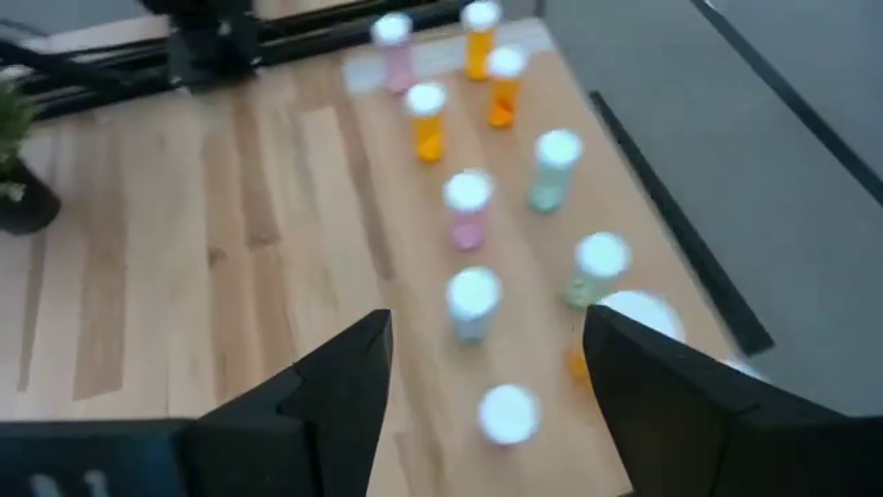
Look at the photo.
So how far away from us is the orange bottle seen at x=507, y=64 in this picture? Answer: The distance from the camera to the orange bottle seen at x=507, y=64 is 32.7 centimeters.
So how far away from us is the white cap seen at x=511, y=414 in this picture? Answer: The distance from the camera to the white cap seen at x=511, y=414 is 21.5 centimeters.
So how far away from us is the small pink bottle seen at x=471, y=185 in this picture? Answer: The distance from the camera to the small pink bottle seen at x=471, y=185 is 27.7 centimeters.
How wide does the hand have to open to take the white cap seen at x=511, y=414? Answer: The breadth of the white cap seen at x=511, y=414 is about 2.9 centimeters.
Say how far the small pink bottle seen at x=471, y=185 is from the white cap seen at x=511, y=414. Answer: Straight-line distance, the small pink bottle seen at x=471, y=185 to the white cap seen at x=511, y=414: 13.5 centimeters.
